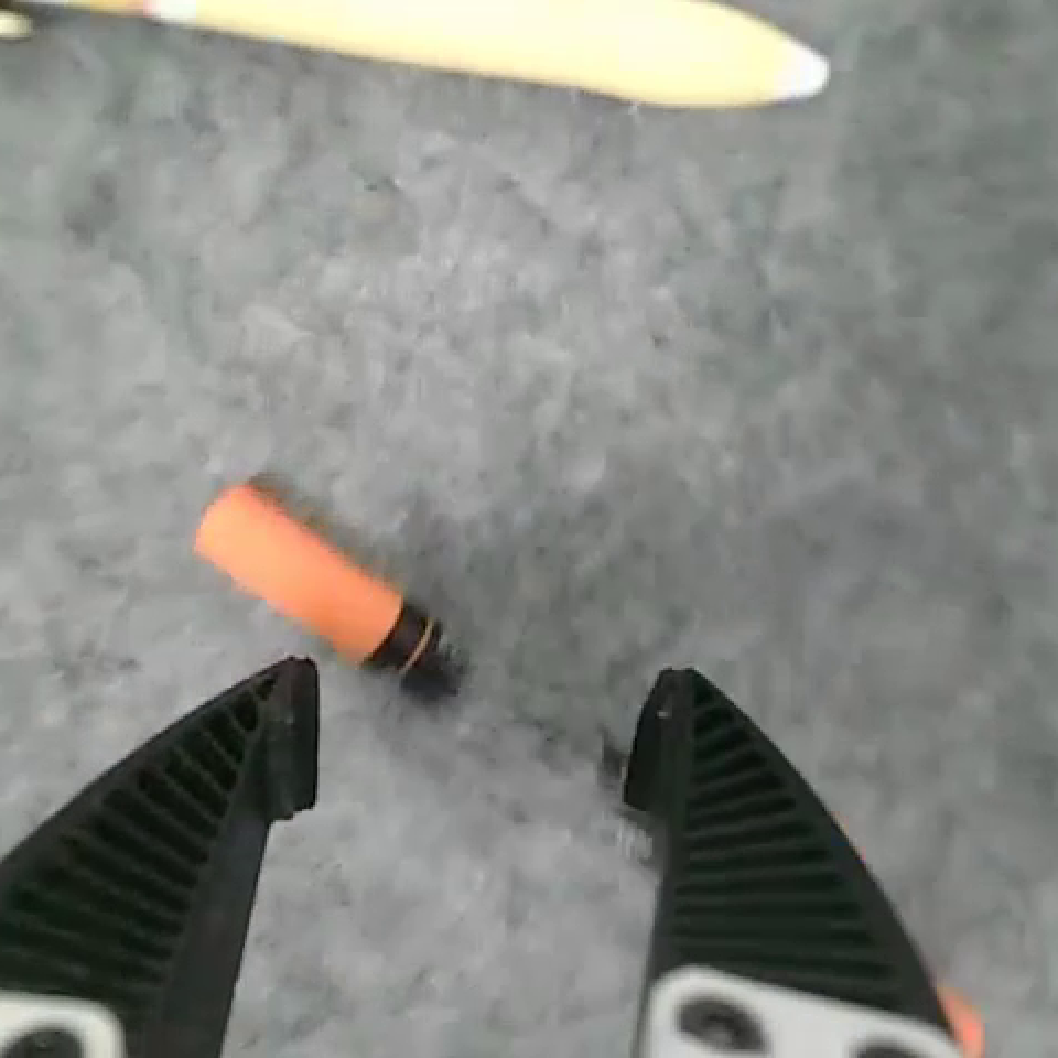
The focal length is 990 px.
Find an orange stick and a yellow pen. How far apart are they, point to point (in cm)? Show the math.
Orange stick: at (309, 578), depth ≈ 12.5 cm
Yellow pen: at (439, 34), depth ≈ 10.9 cm
Difference in the image plane ≈ 6.2 cm
Depth difference = 12.5 - 10.9 = 1.6 cm
Distance = sqrt(difference in the image plane^2 + depth difference^2) = sqrt(6.2^2 + 1.6^2) = 6.4 cm
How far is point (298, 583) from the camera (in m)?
0.124
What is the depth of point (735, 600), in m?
0.135
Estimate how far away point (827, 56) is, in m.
0.116
